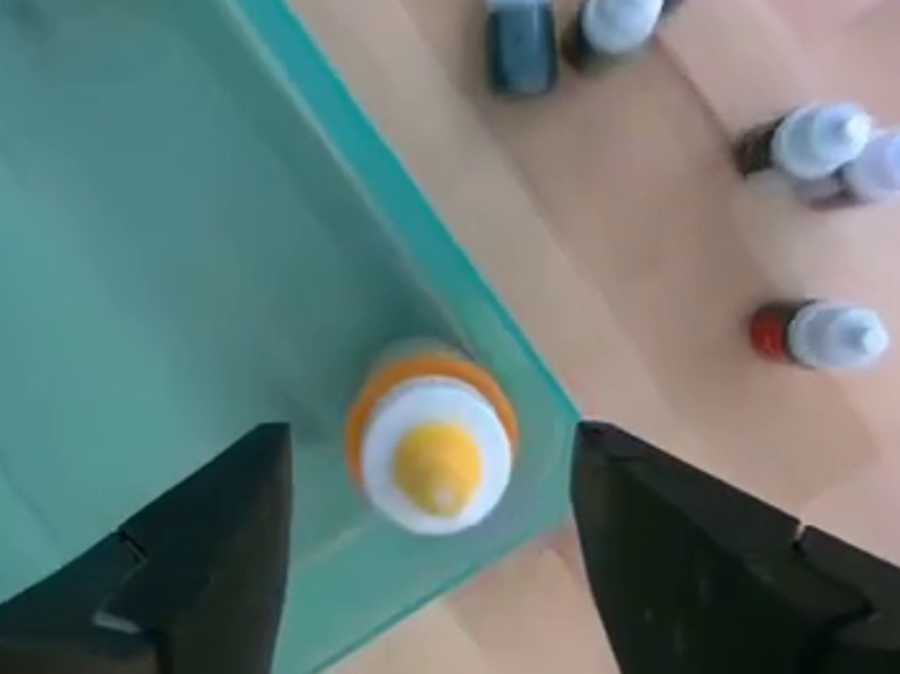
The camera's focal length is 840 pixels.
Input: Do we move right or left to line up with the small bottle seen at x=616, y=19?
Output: right
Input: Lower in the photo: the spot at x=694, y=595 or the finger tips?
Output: the spot at x=694, y=595
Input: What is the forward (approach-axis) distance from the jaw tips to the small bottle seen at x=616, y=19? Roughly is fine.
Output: 12 centimetres
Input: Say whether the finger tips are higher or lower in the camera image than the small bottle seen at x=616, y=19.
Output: lower
